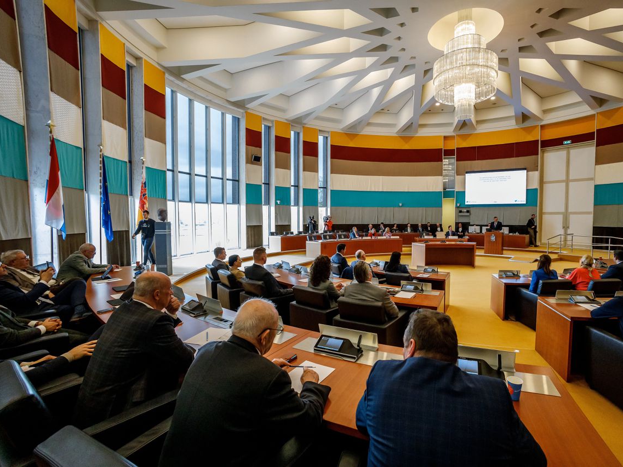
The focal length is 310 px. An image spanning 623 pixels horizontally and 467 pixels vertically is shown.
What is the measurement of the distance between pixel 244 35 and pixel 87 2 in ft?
11.9

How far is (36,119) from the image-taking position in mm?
4768

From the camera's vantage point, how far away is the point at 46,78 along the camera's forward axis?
474 centimetres

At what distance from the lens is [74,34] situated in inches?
217

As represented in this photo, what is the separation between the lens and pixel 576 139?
505 inches

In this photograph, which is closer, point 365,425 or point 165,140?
point 365,425

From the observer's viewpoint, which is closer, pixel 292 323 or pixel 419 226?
pixel 292 323

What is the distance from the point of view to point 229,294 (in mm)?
4483

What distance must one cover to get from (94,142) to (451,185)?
15.3 metres

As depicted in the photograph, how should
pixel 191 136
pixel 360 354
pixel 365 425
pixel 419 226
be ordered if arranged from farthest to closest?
pixel 419 226, pixel 191 136, pixel 360 354, pixel 365 425

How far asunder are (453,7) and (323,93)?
613cm

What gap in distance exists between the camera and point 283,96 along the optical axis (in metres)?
13.1

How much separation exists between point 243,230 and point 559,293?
10368 mm

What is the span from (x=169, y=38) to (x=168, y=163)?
334 cm

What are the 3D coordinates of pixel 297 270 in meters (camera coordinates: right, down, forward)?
(-0.25, 0.69, 5.66)

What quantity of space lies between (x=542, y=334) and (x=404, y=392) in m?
3.45

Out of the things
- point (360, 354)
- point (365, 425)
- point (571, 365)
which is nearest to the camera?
point (365, 425)

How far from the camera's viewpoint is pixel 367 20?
758cm

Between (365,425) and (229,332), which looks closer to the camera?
(365,425)

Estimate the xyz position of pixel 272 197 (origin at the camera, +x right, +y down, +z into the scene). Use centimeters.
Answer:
(-167, -153, 1337)

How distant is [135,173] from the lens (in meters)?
7.95

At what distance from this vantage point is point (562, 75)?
31.8 ft

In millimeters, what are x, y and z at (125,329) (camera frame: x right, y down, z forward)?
(-1001, 519, 1678)
